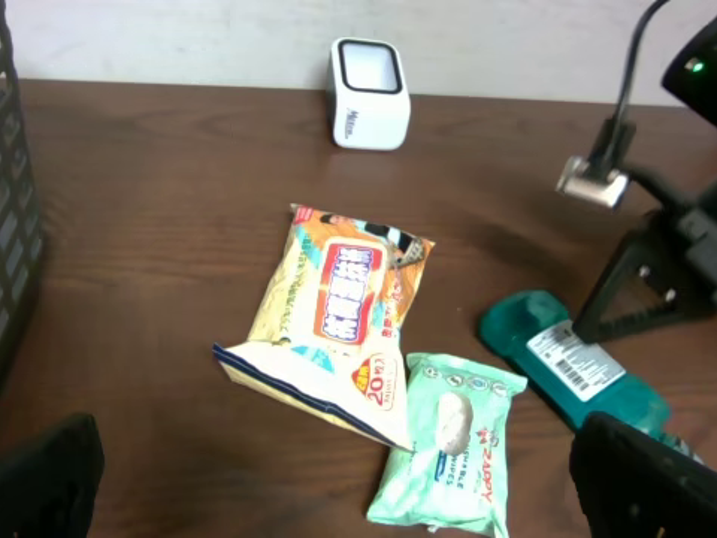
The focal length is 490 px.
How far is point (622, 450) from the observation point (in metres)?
0.082

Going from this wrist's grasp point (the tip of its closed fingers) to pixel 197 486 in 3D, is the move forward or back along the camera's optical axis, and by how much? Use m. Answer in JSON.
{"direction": "forward", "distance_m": 0.190}

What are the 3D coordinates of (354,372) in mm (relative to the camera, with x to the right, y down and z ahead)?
(-3, 68, 319)

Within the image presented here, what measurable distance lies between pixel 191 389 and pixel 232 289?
0.095m

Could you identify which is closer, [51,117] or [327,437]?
[327,437]

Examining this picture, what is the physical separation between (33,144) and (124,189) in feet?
0.394

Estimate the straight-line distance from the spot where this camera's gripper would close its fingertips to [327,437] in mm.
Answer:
243

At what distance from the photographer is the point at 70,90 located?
55.0 cm

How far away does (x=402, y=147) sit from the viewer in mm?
604

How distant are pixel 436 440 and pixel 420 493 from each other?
3.6cm

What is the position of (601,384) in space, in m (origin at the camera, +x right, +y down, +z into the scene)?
(0.174, 0.084, 0.359)

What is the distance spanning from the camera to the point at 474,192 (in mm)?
568

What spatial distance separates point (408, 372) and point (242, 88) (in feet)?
1.480

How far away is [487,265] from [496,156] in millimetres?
214

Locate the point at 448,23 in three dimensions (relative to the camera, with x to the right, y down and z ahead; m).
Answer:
(0.121, -0.330, 0.658)

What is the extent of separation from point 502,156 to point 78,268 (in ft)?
1.668

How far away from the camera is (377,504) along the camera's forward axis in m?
0.290

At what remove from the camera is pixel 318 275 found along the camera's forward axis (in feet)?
1.228

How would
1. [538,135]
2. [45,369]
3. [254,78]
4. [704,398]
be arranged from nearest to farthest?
[45,369], [704,398], [254,78], [538,135]

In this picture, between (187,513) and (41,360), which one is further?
(41,360)

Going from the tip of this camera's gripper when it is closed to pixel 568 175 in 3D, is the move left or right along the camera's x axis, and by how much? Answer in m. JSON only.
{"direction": "right", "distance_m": 0.147}

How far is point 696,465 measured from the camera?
0.242ft

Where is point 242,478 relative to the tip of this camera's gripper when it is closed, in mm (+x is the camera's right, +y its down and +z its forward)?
(-64, 95, 198)

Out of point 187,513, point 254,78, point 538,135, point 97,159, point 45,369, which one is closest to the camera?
point 187,513

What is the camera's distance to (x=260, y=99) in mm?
618

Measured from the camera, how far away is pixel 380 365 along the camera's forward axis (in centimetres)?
33.1

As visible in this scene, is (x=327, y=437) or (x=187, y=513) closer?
(x=187, y=513)
